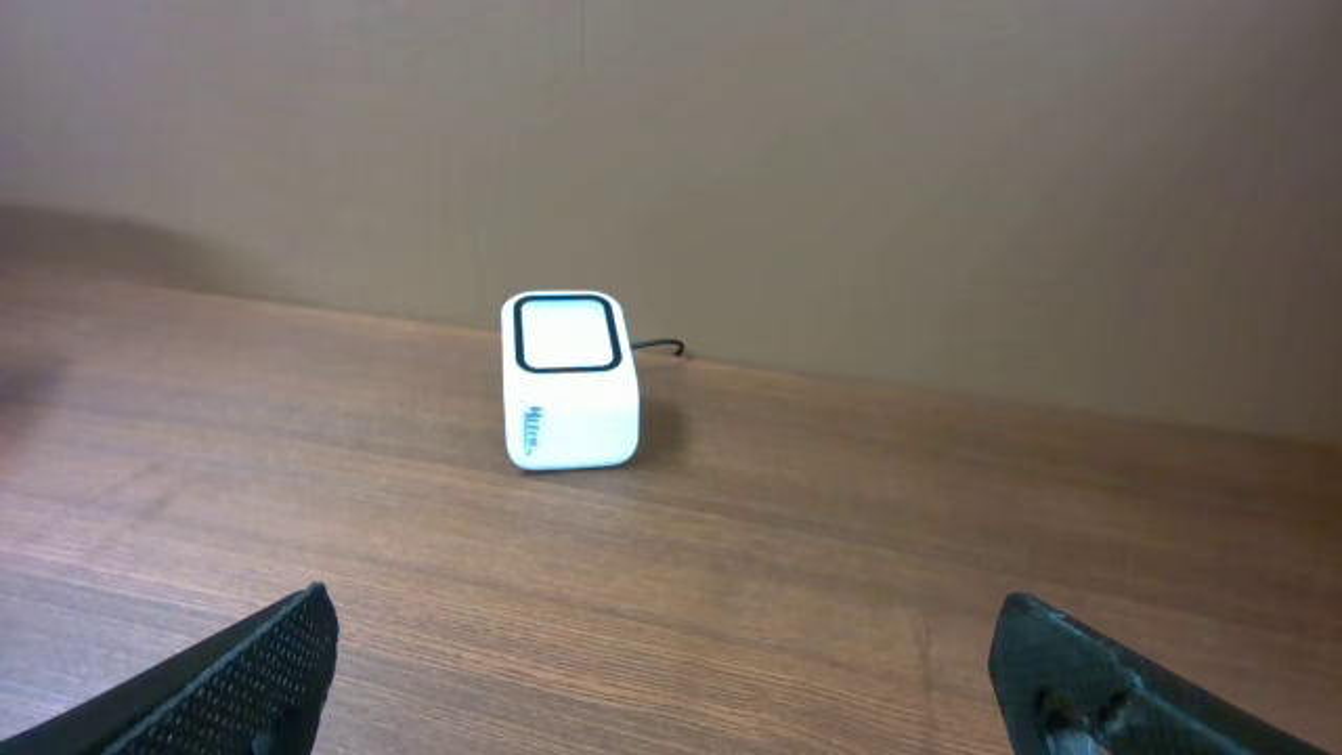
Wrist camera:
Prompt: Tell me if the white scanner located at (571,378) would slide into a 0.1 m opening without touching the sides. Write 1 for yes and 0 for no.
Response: 1

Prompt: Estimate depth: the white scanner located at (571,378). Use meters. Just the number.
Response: 0.449

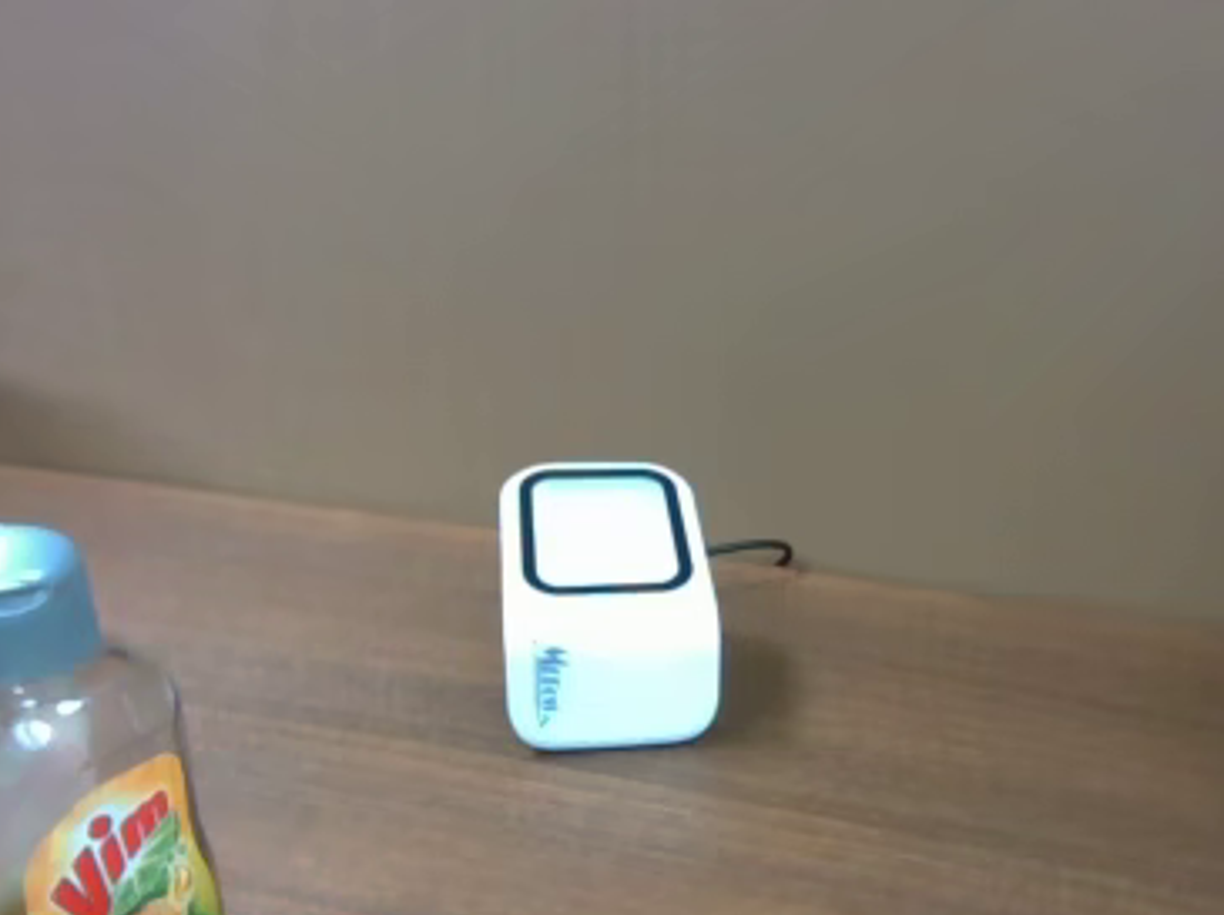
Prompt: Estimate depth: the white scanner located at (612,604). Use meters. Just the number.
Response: 0.448

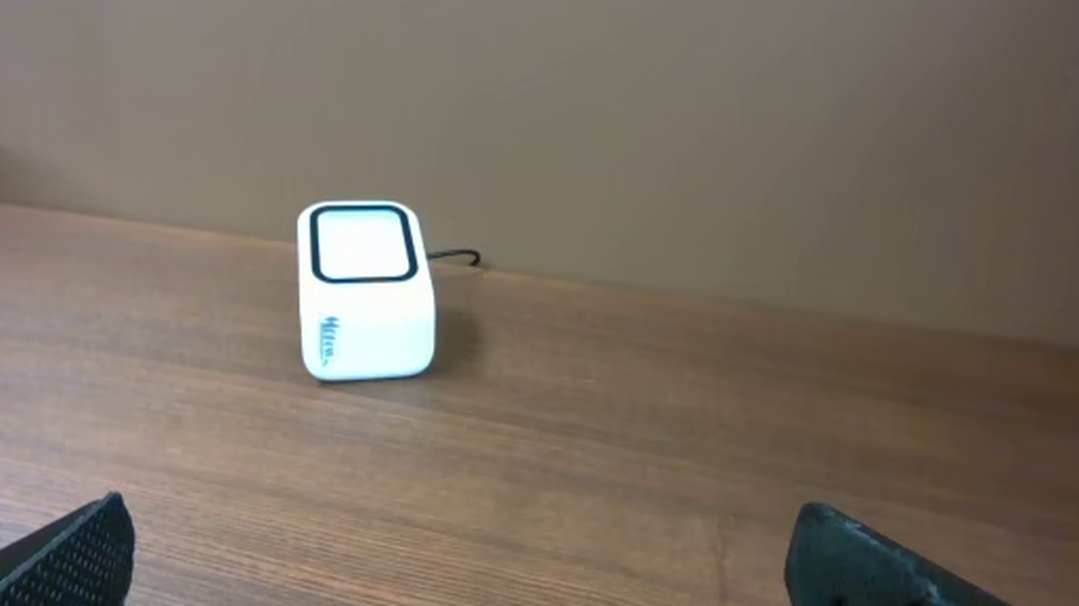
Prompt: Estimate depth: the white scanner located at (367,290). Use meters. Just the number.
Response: 0.448

